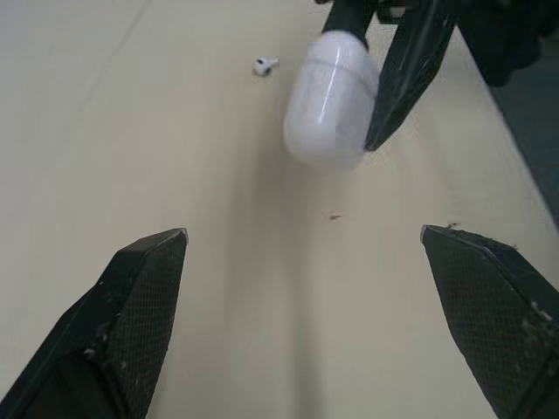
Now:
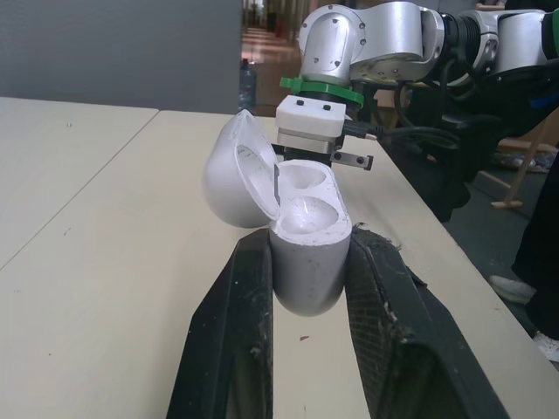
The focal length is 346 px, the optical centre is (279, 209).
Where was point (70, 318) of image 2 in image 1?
[130, 195]
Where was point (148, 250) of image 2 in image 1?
[191, 130]
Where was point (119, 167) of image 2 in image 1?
[150, 30]
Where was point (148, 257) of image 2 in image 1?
[192, 137]
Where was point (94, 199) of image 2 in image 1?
[131, 71]
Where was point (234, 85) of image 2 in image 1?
out of view
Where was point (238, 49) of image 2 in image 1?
out of view
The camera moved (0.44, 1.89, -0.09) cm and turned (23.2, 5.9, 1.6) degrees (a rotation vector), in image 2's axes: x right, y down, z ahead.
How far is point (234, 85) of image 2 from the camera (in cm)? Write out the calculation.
Same point in image 1: out of view, so can't triangulate
Depth ≈ 74.6 cm
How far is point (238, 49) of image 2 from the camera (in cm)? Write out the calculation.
Same point in image 1: out of view, so can't triangulate
Depth ≈ 71.2 cm
